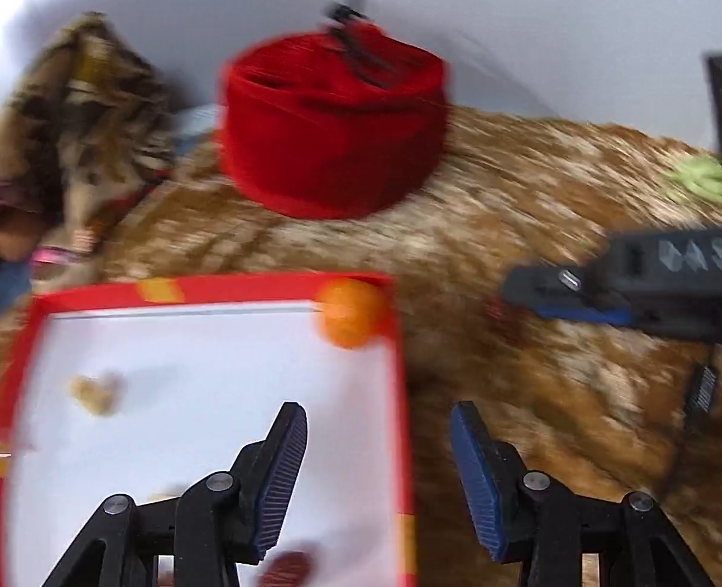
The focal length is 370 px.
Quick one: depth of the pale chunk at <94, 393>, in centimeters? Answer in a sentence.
From the viewpoint of this photo, the pale chunk at <94, 393> is 17 cm away.
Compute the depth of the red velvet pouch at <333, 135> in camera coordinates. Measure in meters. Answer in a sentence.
From the lens, the red velvet pouch at <333, 135> is about 0.19 m away.
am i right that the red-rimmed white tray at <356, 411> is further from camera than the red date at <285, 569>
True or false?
True
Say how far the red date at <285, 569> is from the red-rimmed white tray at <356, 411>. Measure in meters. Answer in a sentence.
The real-world distance between the red date at <285, 569> and the red-rimmed white tray at <356, 411> is approximately 0.08 m.
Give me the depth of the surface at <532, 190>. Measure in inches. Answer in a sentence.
The camera sees the surface at <532, 190> at a depth of 10 in.
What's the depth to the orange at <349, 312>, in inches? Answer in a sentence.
From the lens, the orange at <349, 312> is about 7 in away.
